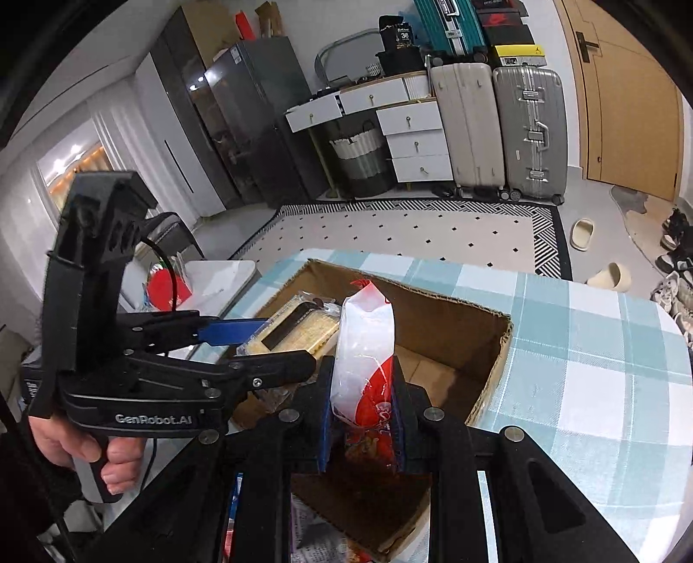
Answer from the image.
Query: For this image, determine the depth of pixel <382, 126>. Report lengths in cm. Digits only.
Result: 128
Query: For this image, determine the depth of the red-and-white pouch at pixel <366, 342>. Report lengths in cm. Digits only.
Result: 11
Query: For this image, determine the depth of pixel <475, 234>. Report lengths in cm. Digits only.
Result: 110
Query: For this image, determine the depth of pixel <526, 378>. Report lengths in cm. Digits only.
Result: 19
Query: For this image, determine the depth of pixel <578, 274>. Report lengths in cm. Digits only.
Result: 77
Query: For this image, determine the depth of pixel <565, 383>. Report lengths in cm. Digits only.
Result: 17
